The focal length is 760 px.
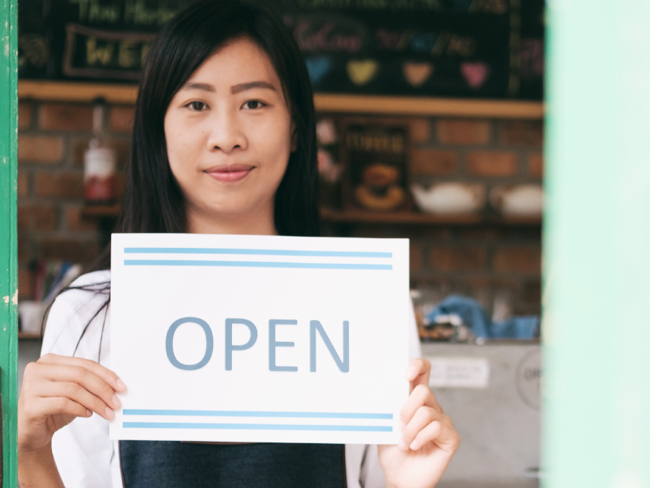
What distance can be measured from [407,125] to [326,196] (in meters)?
0.51

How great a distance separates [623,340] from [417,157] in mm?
3060

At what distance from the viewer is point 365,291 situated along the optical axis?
2.94ft

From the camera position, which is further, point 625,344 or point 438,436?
point 438,436

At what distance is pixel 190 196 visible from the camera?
1087 millimetres

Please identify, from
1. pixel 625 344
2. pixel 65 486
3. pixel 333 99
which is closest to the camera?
pixel 625 344

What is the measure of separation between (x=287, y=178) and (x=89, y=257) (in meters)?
2.37

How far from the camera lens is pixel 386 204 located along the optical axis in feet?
11.1

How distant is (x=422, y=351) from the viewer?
2403mm

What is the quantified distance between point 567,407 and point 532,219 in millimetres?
2960

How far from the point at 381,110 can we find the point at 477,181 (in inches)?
22.5

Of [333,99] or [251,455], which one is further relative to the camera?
[333,99]

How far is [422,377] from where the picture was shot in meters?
0.93

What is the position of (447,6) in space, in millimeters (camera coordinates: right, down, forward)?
(535, -1036, 3333)

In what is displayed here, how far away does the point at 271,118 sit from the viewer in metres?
1.05

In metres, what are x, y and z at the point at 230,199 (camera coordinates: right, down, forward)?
(-0.13, -0.06, 1.06)

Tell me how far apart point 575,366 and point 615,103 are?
7.1 inches

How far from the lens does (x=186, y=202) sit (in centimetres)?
111

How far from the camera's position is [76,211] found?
10.9 feet

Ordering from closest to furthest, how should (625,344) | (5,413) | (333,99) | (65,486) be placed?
(625,344) < (5,413) < (65,486) < (333,99)

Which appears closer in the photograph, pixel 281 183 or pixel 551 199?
pixel 551 199

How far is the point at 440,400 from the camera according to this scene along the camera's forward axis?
2362 mm

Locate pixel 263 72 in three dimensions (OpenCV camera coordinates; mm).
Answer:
(-85, -238, 1062)
